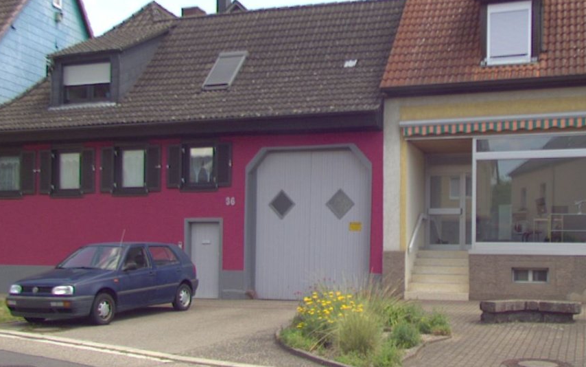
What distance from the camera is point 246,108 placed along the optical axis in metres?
17.1

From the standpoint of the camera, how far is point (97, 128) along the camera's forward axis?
59.8 feet

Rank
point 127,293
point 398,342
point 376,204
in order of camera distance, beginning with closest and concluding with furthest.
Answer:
point 398,342 → point 127,293 → point 376,204

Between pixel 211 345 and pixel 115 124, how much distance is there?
979 cm

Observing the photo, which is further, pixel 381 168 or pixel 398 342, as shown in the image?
pixel 381 168

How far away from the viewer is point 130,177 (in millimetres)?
18845

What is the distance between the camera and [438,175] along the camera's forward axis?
57.9ft

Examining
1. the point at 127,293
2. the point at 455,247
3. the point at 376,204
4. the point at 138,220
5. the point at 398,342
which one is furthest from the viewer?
the point at 138,220

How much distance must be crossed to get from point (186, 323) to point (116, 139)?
7.53 metres

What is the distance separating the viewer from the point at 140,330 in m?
11.5

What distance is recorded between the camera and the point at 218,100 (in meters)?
18.2

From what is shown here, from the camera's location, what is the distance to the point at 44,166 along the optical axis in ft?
64.5

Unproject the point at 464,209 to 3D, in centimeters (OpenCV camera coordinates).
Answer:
(442, 64, 1733)

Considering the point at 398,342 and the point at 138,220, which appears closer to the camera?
the point at 398,342

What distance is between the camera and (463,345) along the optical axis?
904 cm

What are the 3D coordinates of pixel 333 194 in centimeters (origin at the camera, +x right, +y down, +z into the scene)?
(99, 27, 1665)

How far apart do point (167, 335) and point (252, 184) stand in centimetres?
715

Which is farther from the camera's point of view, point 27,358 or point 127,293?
point 127,293

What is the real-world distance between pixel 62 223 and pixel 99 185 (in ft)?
5.03

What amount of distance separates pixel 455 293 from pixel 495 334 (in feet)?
17.0

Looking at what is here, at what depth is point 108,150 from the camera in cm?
1900

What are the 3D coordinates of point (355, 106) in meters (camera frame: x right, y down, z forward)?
(1.45, -1.72, 15.92)

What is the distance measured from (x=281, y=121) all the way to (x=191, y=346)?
7704 millimetres
